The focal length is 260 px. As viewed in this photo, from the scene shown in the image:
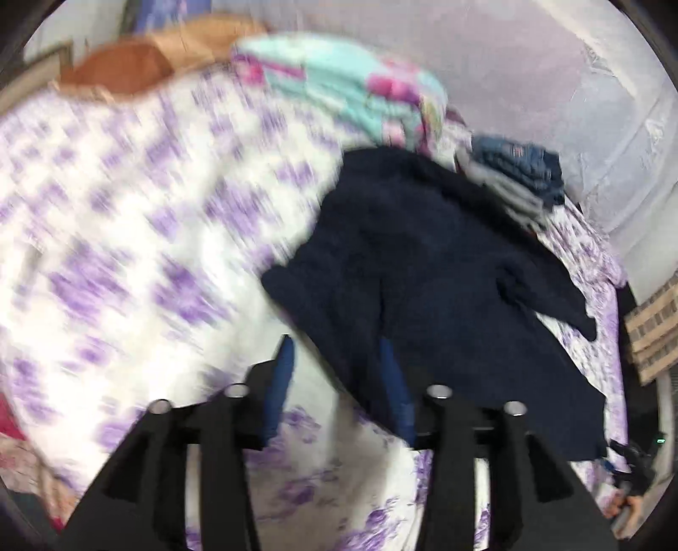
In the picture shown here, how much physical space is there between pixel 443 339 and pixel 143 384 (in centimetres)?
21.5

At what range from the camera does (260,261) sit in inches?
7.36

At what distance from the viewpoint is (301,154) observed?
282 mm

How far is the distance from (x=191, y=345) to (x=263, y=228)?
0.362 feet

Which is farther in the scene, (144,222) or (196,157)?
(196,157)

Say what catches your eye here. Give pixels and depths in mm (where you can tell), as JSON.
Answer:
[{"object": "dark navy pants", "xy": [445, 271]}, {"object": "purple-flowered bedsheet", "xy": [126, 237], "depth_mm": 146}, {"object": "orange pillow", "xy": [126, 67]}, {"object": "folded turquoise floral blanket", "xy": [351, 85], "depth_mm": 349}]

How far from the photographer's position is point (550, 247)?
0.527m

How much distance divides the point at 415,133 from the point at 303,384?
40.5 cm

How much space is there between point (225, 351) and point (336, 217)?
0.150 metres

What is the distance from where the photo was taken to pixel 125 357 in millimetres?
109

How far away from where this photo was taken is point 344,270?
197 millimetres

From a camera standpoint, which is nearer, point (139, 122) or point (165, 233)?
point (165, 233)

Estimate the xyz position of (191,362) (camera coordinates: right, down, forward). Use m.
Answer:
(-0.084, 0.049, 0.128)

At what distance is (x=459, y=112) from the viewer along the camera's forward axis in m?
0.611

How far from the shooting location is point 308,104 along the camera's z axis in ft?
1.215

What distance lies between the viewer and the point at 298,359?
0.157m

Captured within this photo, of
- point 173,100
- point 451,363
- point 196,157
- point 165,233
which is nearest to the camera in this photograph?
point 165,233

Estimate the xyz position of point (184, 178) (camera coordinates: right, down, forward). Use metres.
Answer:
(-0.140, -0.091, 0.196)
